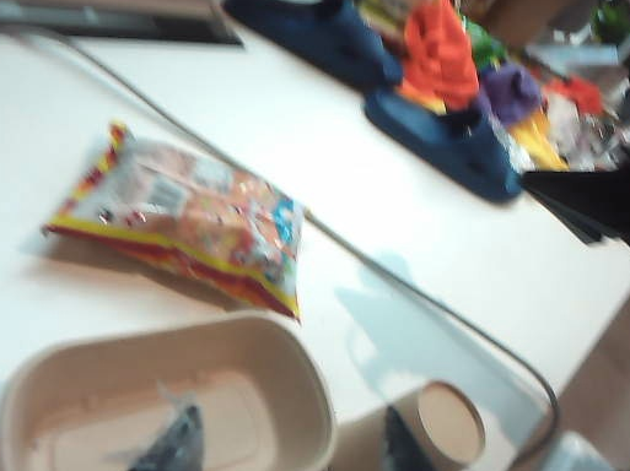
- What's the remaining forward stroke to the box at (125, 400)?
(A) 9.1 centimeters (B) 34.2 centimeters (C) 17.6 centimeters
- (C) 17.6 centimeters
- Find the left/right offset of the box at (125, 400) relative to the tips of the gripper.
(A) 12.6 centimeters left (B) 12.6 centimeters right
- (A) 12.6 centimeters left
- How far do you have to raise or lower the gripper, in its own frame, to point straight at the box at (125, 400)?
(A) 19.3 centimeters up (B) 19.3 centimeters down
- (B) 19.3 centimeters down
